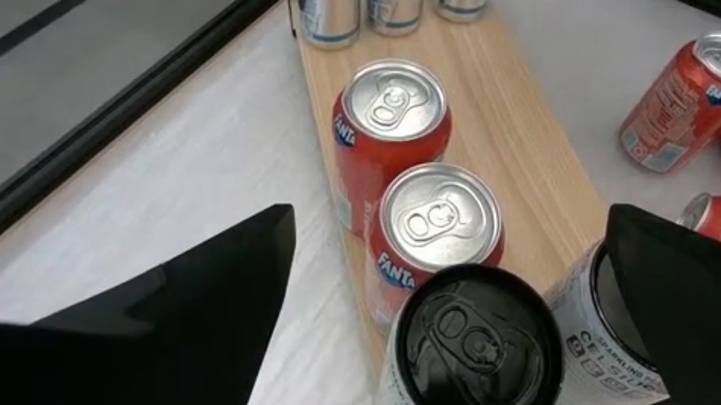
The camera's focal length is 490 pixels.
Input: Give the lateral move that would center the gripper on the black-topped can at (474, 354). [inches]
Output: Right by 0.5 inches
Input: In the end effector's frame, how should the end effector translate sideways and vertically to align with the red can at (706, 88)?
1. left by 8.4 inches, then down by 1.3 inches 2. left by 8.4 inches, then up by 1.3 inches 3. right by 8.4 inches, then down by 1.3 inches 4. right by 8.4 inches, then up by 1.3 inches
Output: 3
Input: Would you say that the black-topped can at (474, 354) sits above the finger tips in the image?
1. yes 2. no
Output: 2
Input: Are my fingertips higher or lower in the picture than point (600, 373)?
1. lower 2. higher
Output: 2
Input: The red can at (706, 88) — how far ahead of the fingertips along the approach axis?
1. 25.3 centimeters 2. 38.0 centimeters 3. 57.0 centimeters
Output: 1
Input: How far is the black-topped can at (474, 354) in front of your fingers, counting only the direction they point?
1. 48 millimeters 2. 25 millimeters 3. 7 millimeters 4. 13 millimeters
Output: 2
